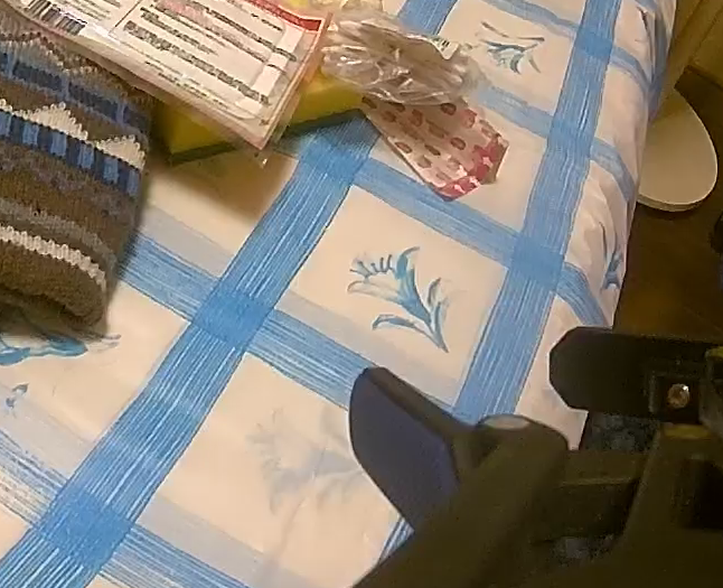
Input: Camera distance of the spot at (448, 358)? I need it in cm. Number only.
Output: 37.2
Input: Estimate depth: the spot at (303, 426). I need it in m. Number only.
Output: 0.333
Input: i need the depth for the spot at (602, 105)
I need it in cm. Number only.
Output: 51.7
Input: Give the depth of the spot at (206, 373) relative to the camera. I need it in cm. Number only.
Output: 33.0
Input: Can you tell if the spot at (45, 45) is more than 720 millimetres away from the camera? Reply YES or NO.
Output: NO
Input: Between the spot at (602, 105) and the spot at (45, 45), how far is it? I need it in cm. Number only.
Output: 35.2
